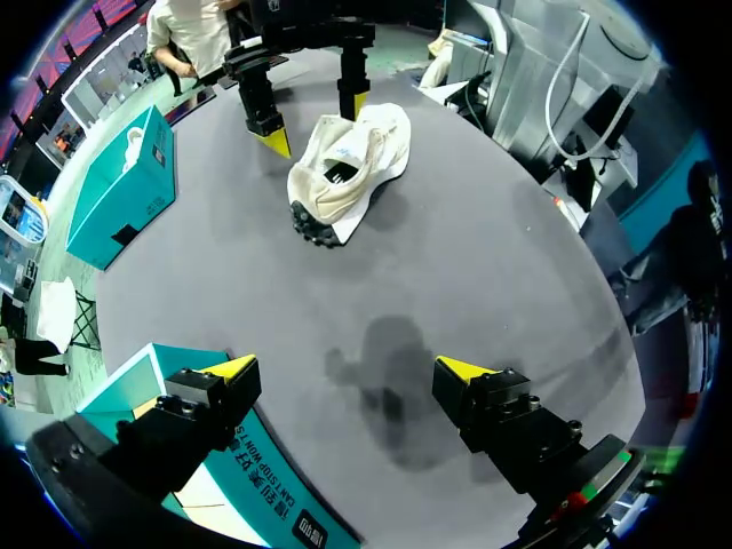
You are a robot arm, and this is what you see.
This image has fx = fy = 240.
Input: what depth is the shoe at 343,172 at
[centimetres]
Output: 32.6
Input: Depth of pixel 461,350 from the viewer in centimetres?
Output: 27.8
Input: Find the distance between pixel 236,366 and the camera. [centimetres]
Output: 8.7
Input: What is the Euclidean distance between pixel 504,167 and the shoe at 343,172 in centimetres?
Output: 31.1
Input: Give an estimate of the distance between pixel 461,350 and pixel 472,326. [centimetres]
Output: 3.5
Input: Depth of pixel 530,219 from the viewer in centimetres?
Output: 33.3
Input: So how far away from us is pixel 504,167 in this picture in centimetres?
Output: 37.0
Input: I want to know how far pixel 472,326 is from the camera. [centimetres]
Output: 28.7
